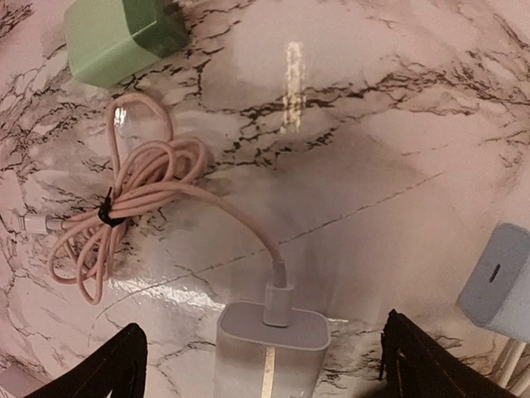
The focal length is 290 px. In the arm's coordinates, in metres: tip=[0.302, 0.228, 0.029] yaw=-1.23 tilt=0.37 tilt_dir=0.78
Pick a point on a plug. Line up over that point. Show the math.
Plug: pixel (272, 331)
Spot straight below the gripper: (261, 342)
Gap right in the image ≈ 0.004 m
Gap up in the image ≈ 0.004 m
Image right, in the arm's axes = (cos(yaw), sin(yaw)) = (cos(-1.23), sin(-1.23)) = (0.334, -0.942)
Image up, in the arm's axes = (-sin(yaw), cos(yaw)) = (0.942, 0.334)
Move = gap right · image right + gap up · image up = 0.004 · (0.334, -0.942) + 0.004 · (0.942, 0.334) = (0.005, -0.002) m
New position = tip + move = (0.302, 0.228) + (0.005, -0.002) = (0.307, 0.226) m
Length of the move = √(0.005² + (-0.002)²) = 0.005 m
Lined up before moving (within 0.02 m)? 0.005 < 0.02, so yes
